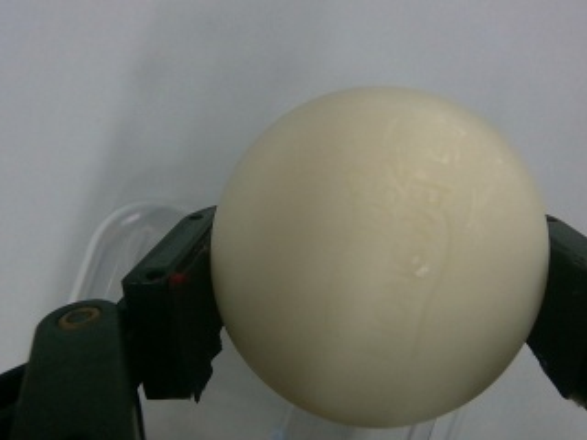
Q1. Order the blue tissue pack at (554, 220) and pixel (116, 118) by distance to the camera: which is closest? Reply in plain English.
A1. This photo doesn't show any blue tissue pack.

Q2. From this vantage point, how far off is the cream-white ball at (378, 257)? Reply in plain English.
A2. It's 6.6 centimeters away.

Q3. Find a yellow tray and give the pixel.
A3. I can't tell, because I don't see any yellow tray.

